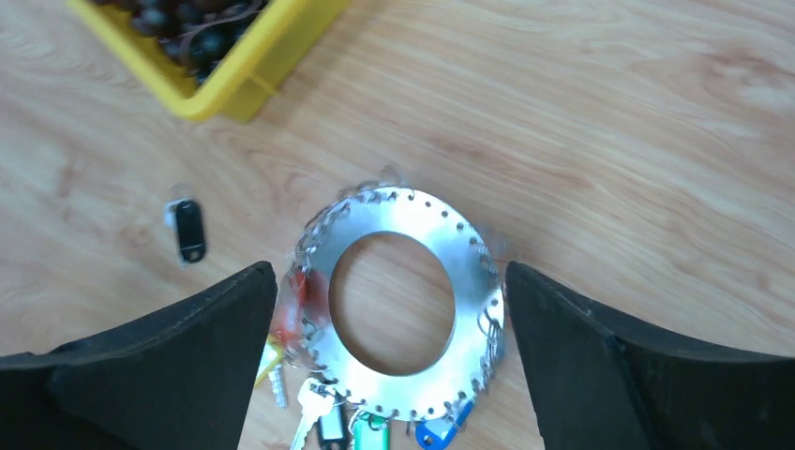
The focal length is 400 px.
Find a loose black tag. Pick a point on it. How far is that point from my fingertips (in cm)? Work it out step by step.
Where the fingertips would meet: at (377, 271), depth ≈ 14.9 cm
Loose black tag: at (190, 230), depth ≈ 30.5 cm
Ahead = object depth - fingertip depth = 30.5 - 14.9 = 15.6 cm
Right of the fingertips ≈ -14.8 cm
Down from the fingertips ≈ -1.2 cm
Straight-line distance = √(ahead² + right² + down²) = √(15.6² + (-14.8)² + (-1.2)²) = 21.5 cm
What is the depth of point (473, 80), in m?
0.27
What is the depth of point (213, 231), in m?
0.30
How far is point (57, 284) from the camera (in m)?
0.33
